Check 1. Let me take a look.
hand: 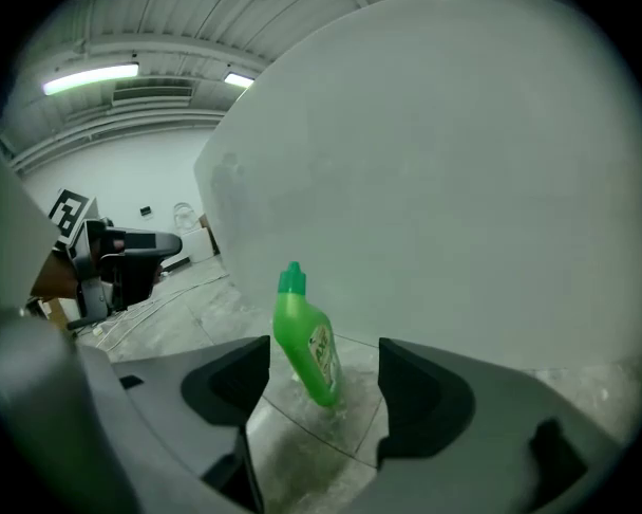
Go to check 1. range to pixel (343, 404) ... 0.21 m
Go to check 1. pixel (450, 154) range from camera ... 0.13 m
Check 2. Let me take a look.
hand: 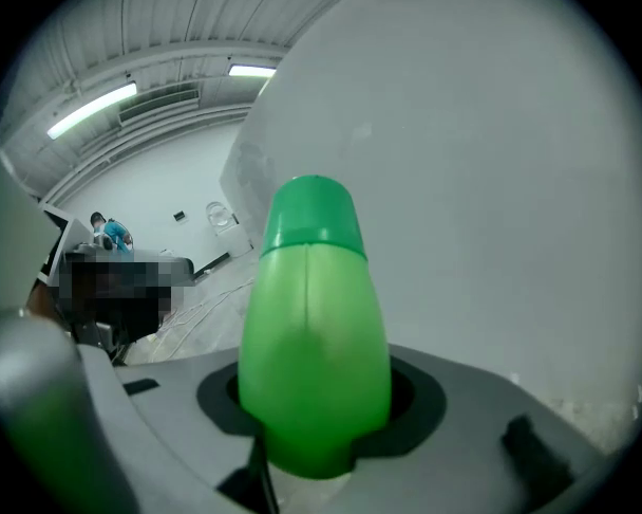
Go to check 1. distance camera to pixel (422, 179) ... 0.15 m
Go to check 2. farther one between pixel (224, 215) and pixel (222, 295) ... pixel (224, 215)
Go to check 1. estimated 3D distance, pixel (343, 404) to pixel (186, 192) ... 3.46 m
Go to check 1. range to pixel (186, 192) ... 2.23 m
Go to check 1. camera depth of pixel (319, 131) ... 0.19 m
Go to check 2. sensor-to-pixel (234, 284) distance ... 1.27 m
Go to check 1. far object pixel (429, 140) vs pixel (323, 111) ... pixel (323, 111)
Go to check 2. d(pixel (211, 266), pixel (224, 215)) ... 0.96 m
